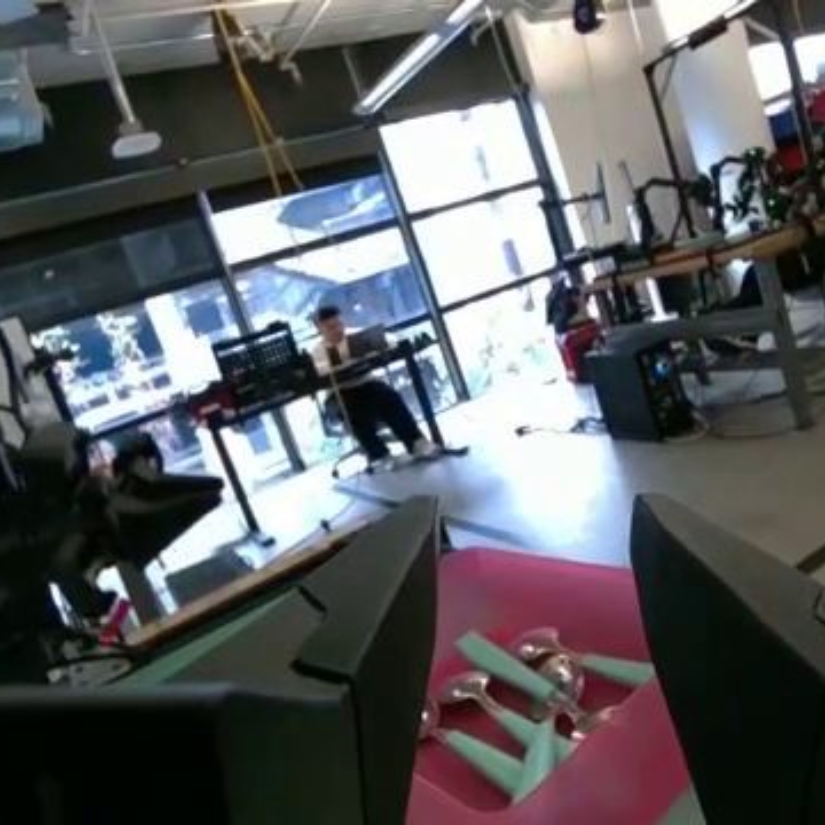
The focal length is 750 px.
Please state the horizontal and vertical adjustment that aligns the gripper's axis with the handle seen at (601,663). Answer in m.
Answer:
0.062 meters right / 0.247 meters down
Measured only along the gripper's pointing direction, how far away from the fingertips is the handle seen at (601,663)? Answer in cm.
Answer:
About 27.5 centimeters
